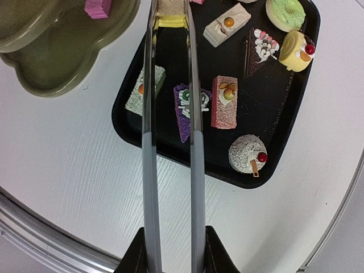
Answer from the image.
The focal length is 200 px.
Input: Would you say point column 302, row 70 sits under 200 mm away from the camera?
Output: Nope
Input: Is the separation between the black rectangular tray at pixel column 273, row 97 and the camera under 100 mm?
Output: Nope
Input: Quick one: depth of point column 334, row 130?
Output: 276 mm from the camera.
